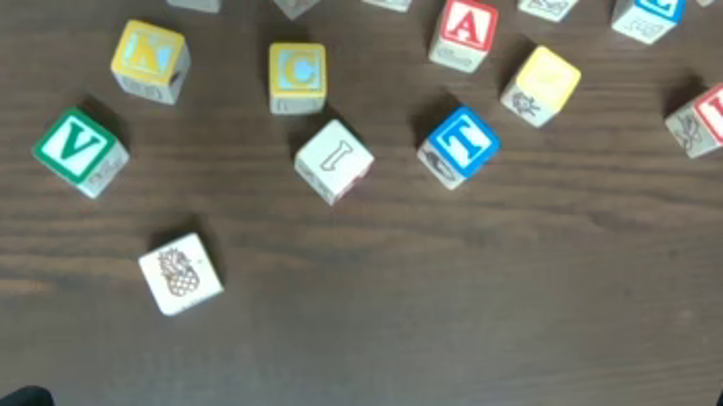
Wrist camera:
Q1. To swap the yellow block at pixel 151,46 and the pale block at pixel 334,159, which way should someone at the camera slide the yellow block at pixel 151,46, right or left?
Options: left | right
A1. right

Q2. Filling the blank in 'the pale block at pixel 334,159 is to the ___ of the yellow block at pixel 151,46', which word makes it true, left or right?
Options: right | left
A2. right

